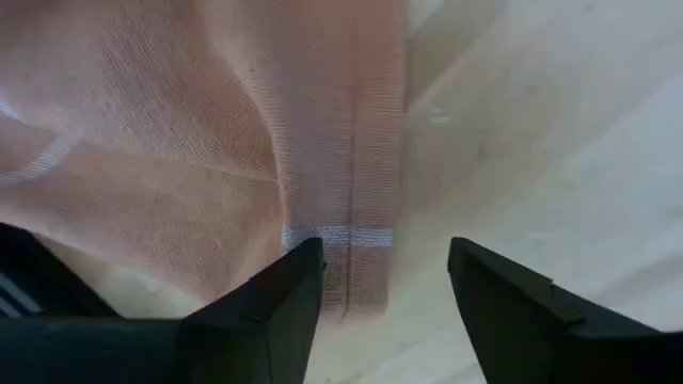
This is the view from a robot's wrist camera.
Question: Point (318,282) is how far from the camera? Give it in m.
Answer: It's about 0.096 metres away.

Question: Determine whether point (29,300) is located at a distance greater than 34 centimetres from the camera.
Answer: nope

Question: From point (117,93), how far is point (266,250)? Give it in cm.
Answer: That's roughly 7.6 centimetres.

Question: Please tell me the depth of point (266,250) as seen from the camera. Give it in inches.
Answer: The camera is 5.1 inches from point (266,250).

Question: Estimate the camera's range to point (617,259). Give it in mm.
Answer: About 109 millimetres from the camera.

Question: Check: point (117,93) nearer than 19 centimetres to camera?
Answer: yep

